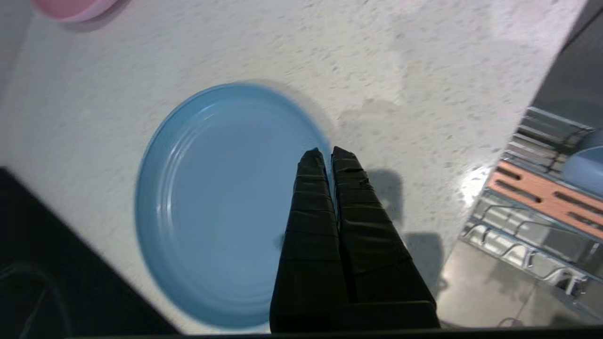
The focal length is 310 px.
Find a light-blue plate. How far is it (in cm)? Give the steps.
Pixel: (221, 198)
Endpoints: (179, 308), (265, 87)
Apparent span = √((265 − 179)² + (308 − 87)²) = 237 px
True span ≈ 18.7 cm
Distance from the camera = focal length × true span / apparent span = 310 × 18.7 / 237 = 24.5 cm
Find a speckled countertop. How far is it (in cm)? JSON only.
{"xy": [376, 57], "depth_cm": 24.2}
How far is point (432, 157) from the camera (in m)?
0.22
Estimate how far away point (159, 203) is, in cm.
26.8
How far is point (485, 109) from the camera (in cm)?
21.1
